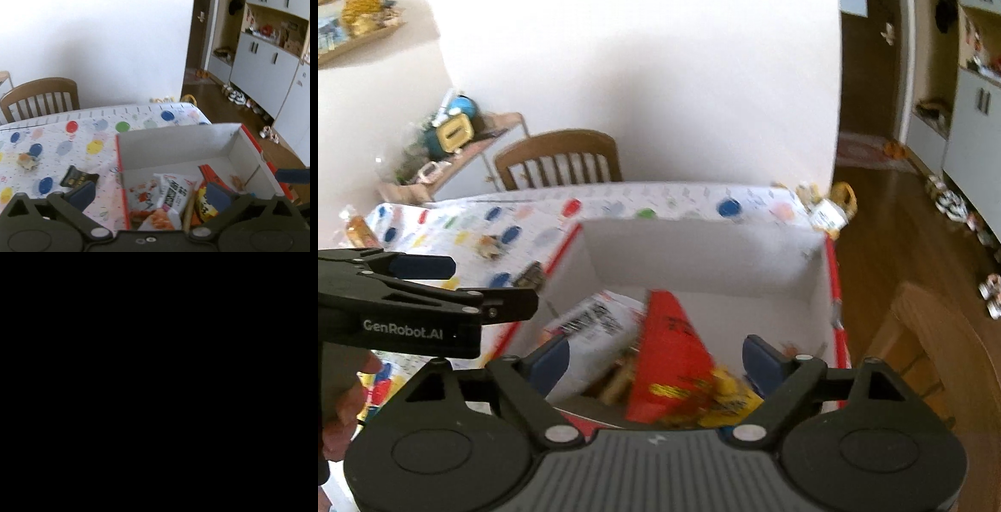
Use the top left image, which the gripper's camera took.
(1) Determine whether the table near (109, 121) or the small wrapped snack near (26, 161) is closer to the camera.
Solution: the small wrapped snack
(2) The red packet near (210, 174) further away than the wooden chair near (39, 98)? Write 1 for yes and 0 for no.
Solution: 0
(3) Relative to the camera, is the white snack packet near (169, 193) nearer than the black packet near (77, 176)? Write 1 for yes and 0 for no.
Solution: 1
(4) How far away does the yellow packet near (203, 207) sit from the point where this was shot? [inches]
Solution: around 9.0 inches
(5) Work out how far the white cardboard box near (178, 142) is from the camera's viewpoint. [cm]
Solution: around 35.6 centimeters
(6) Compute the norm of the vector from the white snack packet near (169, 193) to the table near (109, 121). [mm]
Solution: around 335 millimeters
